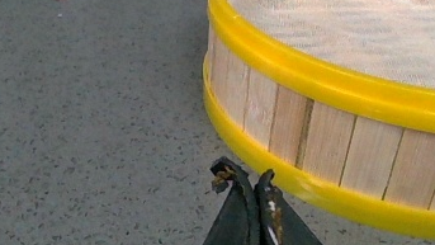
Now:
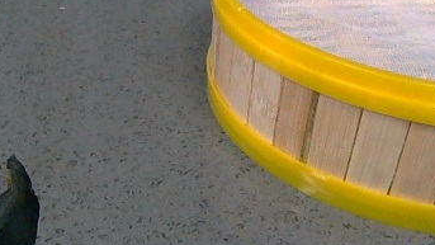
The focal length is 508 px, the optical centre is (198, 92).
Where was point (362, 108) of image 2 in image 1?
[355, 115]
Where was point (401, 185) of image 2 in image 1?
[395, 191]
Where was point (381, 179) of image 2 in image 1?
[375, 185]
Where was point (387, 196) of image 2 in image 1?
[382, 201]
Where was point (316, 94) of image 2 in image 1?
[311, 101]
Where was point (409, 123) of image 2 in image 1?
[402, 130]
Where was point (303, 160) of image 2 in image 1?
[299, 166]
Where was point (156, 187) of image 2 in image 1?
[153, 193]
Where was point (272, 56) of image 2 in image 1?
[266, 63]
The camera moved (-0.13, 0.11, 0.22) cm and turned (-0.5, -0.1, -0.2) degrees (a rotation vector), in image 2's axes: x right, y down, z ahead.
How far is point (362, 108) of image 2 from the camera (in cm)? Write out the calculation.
Same point in image 1: (355, 115)
Lens distortion: small
Corrected for the turn = (355, 115) rotated by (0.5, 0.1, 0.2) degrees = (356, 111)
Disparity in x = 356 − 362 = -6 px, too small to triangulate
Depth by eye ≈ 19.1 cm
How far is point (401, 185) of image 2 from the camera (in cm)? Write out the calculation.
Same point in image 1: (395, 191)
Lens distortion: small
Corrected for the turn = (395, 191) rotated by (0.5, 0.1, 0.2) degrees = (395, 187)
Disparity in x = 395 − 401 = -6 px, too small to triangulate
Depth by eye ≈ 20.1 cm
